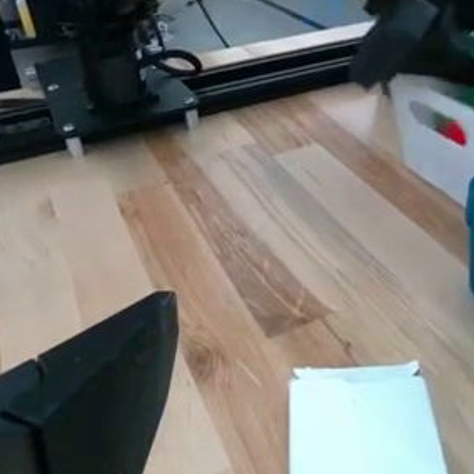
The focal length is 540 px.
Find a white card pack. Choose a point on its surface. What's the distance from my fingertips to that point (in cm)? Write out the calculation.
Where the fingertips would meet: pixel (341, 316), depth ≈ 10.9 cm
White card pack: pixel (371, 443), depth ≈ 21.7 cm
Ahead = object depth - fingertip depth = 21.7 - 10.9 = 10.8 cm
Right of the fingertips ≈ 2.2 cm
Down from the fingertips ≈ 6.9 cm
Total distance = √(ahead² + right² + down²) = √(10.8² + 2.2² + 6.9²) = 13.0 cm
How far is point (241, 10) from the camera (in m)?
4.172
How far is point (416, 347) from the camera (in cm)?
28.1
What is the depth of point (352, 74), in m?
0.342
